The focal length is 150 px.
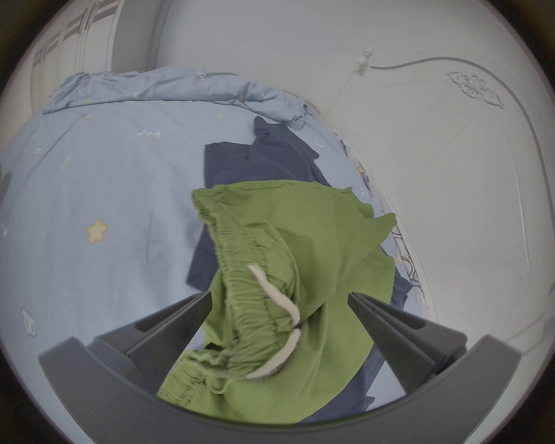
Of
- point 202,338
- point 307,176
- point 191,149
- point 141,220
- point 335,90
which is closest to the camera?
point 202,338

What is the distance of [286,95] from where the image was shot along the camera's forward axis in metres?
0.52

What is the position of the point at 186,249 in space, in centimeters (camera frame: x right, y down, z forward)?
(-11.0, 3.4, 16.2)

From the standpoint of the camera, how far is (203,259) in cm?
16.0

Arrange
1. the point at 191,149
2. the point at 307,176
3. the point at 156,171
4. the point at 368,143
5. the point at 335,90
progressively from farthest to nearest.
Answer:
the point at 335,90 → the point at 368,143 → the point at 307,176 → the point at 191,149 → the point at 156,171

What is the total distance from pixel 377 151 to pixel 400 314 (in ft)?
2.17

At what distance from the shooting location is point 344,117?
2.244ft

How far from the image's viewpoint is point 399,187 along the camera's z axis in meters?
0.41

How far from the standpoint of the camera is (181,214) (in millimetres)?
182

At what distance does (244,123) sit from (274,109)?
0.560 feet

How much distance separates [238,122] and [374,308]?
499mm

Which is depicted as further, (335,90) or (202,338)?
(335,90)

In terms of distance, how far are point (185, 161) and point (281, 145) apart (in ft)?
0.70

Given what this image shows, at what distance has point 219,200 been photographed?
0.18 m

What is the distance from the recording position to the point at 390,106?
418 millimetres

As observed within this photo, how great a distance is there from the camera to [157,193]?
0.18 meters

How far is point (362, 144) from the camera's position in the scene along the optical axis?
1.884 ft

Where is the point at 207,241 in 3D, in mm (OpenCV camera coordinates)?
(-87, 24, 175)

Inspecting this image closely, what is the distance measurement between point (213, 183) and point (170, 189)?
67 millimetres

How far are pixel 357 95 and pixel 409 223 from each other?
0.71 m

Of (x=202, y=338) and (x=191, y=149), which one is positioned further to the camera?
(x=191, y=149)

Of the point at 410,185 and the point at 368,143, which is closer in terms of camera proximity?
the point at 410,185

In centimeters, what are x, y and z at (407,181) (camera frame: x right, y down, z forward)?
(42.4, -13.3, 38.4)
